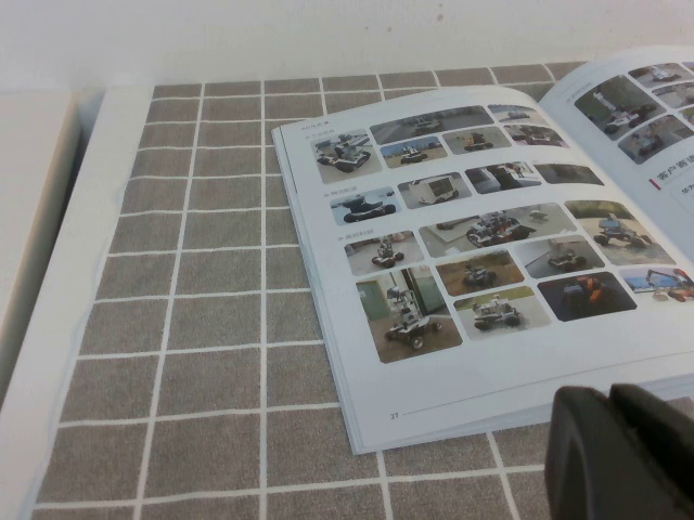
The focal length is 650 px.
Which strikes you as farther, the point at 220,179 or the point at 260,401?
the point at 220,179

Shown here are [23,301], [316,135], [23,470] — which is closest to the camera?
[23,470]

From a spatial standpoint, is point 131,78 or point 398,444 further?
point 131,78

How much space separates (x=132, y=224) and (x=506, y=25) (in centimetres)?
35.6

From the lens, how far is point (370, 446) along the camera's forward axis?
0.28 meters

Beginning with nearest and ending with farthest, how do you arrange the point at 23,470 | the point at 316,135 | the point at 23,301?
the point at 23,470, the point at 23,301, the point at 316,135

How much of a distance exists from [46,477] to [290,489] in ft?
0.33

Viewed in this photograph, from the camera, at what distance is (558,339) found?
1.024 feet

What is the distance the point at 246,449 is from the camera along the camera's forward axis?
281 millimetres

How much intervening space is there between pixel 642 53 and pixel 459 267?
0.28 m

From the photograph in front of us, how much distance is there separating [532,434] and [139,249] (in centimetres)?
23.9

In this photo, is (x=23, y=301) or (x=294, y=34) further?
(x=294, y=34)

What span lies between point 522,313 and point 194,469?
170 millimetres

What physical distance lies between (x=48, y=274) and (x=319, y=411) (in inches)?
7.08

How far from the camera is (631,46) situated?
0.59 meters

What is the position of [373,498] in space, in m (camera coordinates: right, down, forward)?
(0.012, 0.093, 0.264)

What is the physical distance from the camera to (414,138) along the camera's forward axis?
0.46 metres

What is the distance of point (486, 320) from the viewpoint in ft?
1.06

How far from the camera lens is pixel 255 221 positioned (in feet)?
1.33

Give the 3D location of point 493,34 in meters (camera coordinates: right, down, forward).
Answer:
(0.127, -0.200, 0.560)

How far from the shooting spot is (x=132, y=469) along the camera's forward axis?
275 millimetres

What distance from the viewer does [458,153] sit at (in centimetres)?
43.6

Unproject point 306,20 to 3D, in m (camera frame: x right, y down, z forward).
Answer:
(-0.030, -0.199, 0.524)
